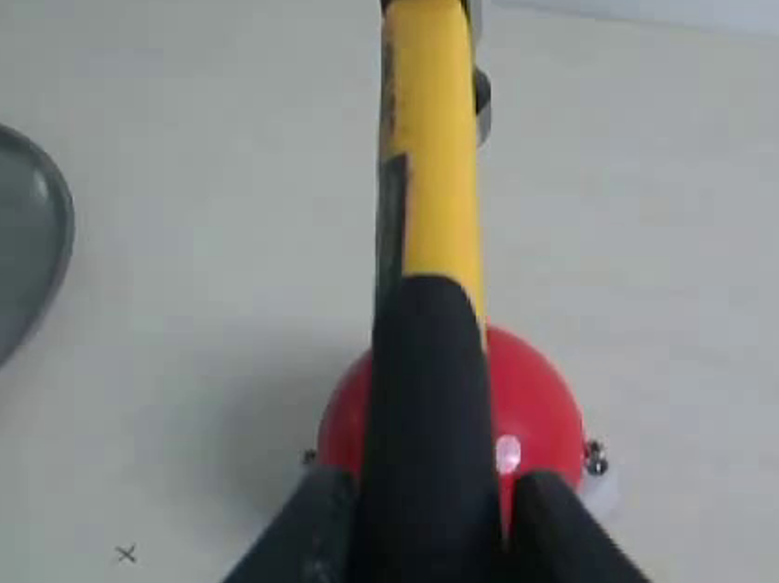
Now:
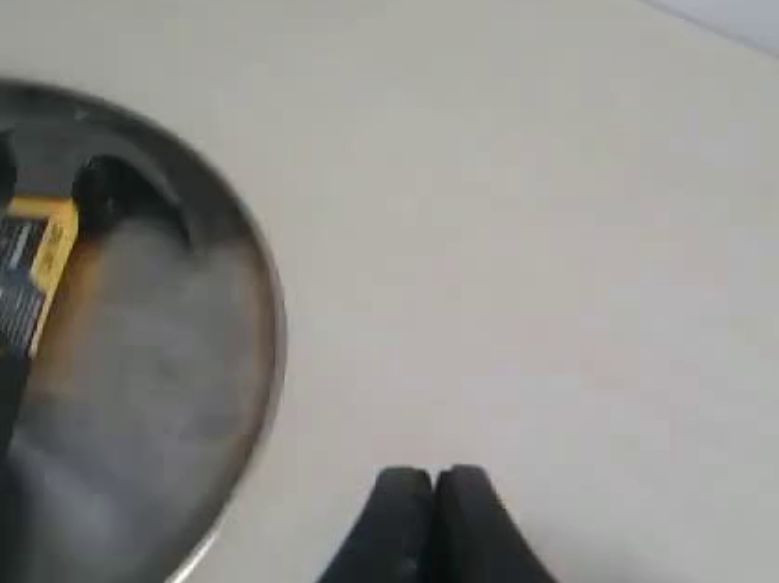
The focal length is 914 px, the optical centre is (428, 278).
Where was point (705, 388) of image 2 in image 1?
hidden
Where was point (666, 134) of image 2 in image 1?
hidden
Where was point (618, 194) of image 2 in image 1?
[355, 115]
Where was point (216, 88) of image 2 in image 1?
[42, 106]
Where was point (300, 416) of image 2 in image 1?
[98, 291]
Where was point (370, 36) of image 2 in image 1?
[163, 54]
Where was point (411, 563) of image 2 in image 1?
on the gripper
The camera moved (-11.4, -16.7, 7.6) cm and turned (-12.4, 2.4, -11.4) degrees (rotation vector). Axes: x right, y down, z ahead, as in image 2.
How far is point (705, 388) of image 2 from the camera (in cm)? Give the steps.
In image 1: hidden, so can't triangulate
Depth by eye ≈ 35.5 cm
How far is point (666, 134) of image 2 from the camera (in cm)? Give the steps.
In image 1: hidden, so can't triangulate
Depth by eye ≈ 41.6 cm
